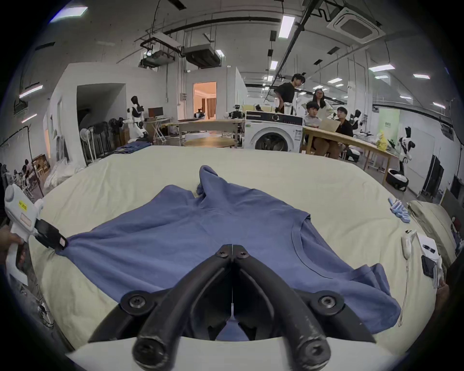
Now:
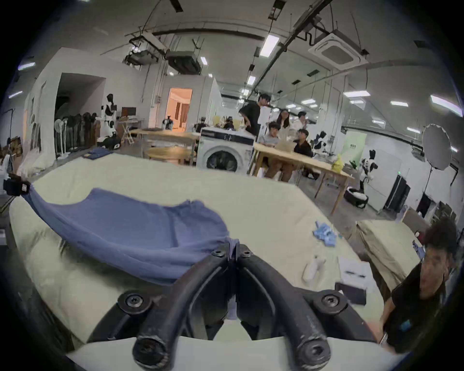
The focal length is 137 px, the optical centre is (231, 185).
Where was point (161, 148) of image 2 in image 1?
[200, 139]
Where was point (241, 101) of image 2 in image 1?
[266, 88]
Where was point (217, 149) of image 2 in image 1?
[265, 131]
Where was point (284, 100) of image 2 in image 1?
[309, 82]
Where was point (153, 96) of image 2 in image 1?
[178, 94]
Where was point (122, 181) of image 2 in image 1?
[173, 168]
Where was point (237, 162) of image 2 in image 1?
[288, 144]
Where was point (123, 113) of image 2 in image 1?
[150, 114]
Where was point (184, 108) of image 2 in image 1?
[209, 103]
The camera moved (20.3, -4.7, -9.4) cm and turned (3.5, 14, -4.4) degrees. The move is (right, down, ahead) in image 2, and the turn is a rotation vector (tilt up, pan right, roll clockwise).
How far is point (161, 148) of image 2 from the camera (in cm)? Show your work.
In image 1: (200, 139)
Lens distortion: too large to triangulate
Estimated depth: about 191.8 cm
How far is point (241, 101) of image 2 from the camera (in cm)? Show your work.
In image 1: (266, 88)
Lens distortion: too large to triangulate
Estimated depth: about 734.4 cm
